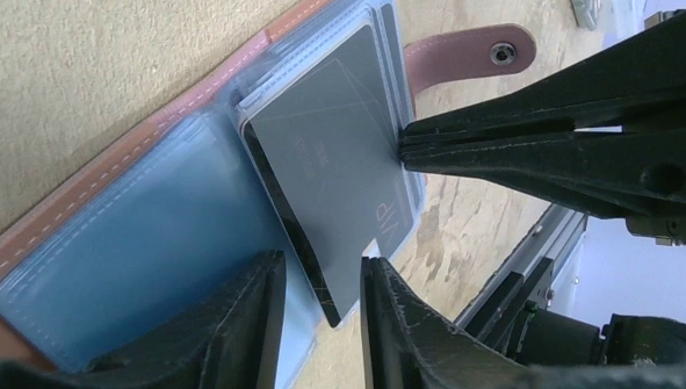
How far from the camera would you say the spot at pixel (228, 295) is? Report lengths in centimetres. Number only.
10.5
How far from the camera would you say the spot at pixel (309, 329) is? Report lengths in centimetres. Number only.
17.1
How far from the camera would you say the spot at pixel (604, 294) is? Report lengths in centimetres. Number only.
66.8
How far from the camera would you say the spot at pixel (311, 124) is? Report lengths in centimetres. Number only.
13.5
How far from the camera would you say the spot at pixel (452, 216) is? Report lengths in centimetres. Number only.
27.8
How far from the camera would you say the spot at pixel (60, 138) is? Report lengths in centimetres. Number only.
9.8
